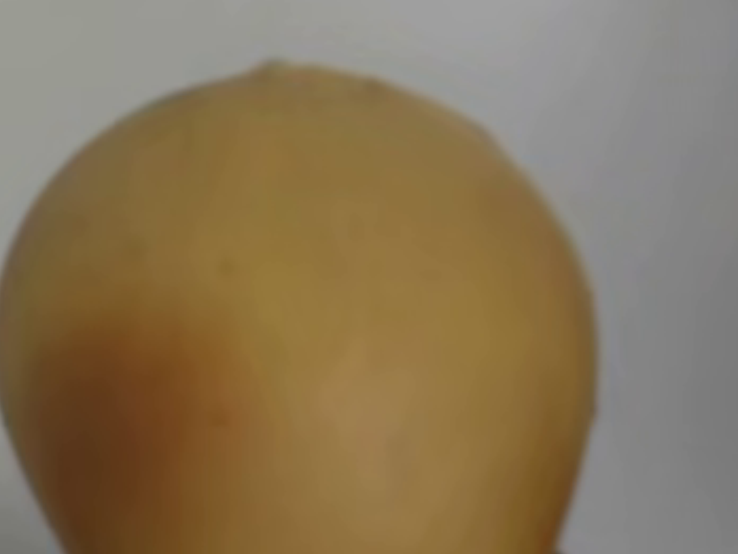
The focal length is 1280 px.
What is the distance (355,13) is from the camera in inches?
10.64

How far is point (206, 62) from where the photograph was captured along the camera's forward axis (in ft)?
0.872

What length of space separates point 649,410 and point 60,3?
0.149m

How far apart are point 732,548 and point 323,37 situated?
13.5cm

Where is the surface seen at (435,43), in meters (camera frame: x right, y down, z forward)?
(0.014, -0.049, 0.272)

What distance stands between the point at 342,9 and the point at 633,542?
0.126m

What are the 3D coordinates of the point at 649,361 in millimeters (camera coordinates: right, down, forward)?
(58, 18, 275)

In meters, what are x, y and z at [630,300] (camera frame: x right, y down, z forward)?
(0.054, 0.005, 0.274)

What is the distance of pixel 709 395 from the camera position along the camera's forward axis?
0.275m

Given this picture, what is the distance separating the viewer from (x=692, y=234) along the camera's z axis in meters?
0.275

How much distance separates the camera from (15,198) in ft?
0.857

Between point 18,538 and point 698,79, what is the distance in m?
0.170

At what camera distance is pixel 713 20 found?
0.278 m

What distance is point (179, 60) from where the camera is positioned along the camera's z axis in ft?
0.869

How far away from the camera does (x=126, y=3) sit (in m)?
0.264

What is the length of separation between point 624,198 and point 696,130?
2.1cm

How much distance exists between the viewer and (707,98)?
10.91 inches
